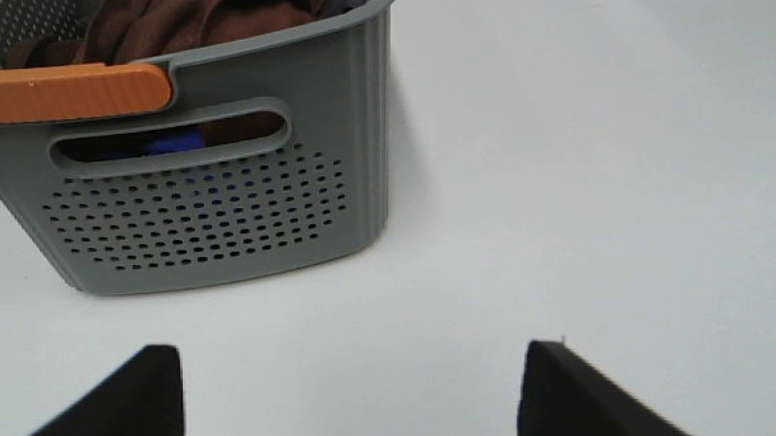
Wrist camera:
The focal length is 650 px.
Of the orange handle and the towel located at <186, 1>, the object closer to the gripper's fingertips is the orange handle.
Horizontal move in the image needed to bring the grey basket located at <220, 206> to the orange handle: left.
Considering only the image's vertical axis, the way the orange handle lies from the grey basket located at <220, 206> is up.
